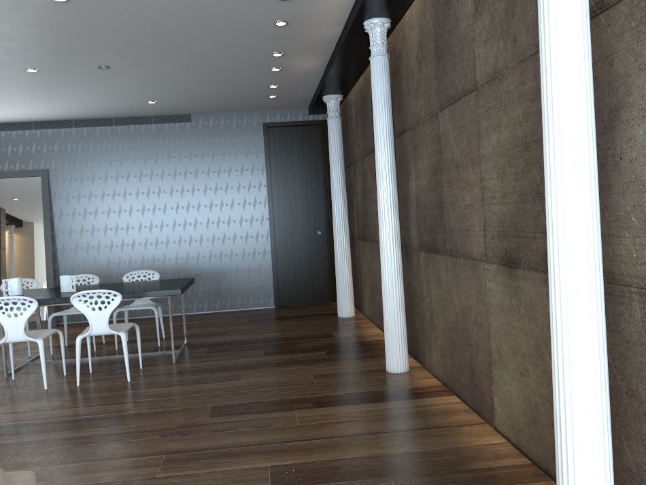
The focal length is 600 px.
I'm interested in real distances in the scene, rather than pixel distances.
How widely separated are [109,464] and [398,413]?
1808mm

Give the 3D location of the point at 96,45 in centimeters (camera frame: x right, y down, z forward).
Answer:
(-203, -177, 540)

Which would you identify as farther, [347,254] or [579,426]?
[347,254]

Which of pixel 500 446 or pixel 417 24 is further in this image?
pixel 417 24

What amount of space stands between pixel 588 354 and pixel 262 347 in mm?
4603

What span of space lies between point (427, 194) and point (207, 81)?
11.7ft

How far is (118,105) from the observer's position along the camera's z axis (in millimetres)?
8016

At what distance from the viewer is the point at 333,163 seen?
7.87 metres

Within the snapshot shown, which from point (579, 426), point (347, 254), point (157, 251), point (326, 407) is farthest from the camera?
point (157, 251)

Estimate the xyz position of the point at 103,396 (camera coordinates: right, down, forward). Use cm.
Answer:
(-177, 124, 483)

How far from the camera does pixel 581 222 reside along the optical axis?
6.64 ft

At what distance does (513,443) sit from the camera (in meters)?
3.31

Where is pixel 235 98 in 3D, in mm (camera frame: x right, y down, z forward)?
(-1174, -1935, 8087)

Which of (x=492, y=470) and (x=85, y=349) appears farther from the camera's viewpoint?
(x=85, y=349)

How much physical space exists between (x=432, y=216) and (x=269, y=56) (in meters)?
2.71

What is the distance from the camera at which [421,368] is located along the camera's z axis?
16.7 feet

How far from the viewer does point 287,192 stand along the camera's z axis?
926cm

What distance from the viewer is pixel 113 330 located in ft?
17.6

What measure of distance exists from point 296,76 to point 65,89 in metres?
2.69

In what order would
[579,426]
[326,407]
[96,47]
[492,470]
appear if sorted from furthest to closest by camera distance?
1. [96,47]
2. [326,407]
3. [492,470]
4. [579,426]

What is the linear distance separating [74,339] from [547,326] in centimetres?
634

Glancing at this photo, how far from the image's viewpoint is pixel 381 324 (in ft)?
22.5

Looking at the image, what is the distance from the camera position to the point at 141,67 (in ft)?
20.4
